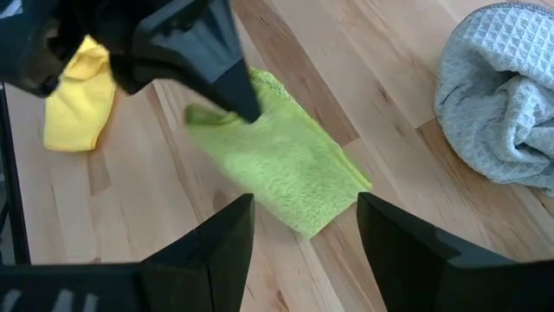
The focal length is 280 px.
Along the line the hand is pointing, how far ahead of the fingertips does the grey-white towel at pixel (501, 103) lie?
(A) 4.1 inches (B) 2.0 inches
A

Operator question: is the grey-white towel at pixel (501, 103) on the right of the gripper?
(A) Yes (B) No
A

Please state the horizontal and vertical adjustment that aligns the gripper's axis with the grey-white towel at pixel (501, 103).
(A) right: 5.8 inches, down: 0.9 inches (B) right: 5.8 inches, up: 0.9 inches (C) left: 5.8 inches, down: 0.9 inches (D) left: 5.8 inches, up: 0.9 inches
B

